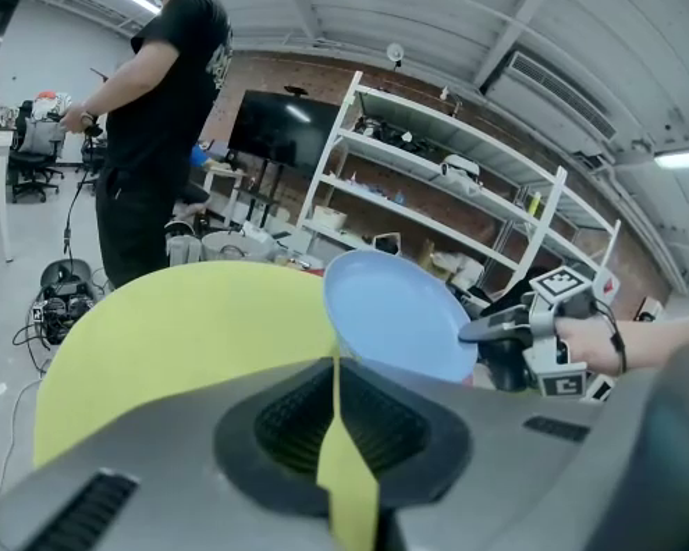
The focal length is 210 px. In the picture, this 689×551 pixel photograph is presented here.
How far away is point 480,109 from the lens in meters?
1.660

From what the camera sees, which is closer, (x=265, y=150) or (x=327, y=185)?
(x=265, y=150)

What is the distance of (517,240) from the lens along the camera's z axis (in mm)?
1981

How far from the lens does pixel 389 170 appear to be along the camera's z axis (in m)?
2.061

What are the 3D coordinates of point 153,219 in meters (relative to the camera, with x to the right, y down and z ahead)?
(-0.619, -0.172, 0.518)

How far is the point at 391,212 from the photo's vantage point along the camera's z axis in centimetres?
218.5

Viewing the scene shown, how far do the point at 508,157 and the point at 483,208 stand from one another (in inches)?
25.45

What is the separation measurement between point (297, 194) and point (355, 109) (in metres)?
1.173

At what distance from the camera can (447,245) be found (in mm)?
2165

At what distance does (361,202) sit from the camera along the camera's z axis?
2210 millimetres

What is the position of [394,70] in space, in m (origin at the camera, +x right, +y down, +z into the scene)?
(0.588, -2.253, 1.679)

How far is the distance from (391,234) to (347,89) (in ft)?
5.856

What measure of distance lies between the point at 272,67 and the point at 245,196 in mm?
1784

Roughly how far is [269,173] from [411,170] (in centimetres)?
158.9

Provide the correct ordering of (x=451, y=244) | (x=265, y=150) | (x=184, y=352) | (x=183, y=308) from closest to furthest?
(x=184, y=352) → (x=183, y=308) → (x=265, y=150) → (x=451, y=244)

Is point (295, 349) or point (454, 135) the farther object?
point (454, 135)

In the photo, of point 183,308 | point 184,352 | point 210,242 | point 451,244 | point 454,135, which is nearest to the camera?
point 184,352

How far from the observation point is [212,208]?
2.445 metres

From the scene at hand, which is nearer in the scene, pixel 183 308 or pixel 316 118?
pixel 183 308

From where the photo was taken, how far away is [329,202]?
7.389ft

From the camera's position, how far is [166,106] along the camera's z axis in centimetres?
34.4

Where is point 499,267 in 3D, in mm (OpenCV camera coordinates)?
(1740, -58, 2081)

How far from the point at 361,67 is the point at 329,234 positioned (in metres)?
2.046
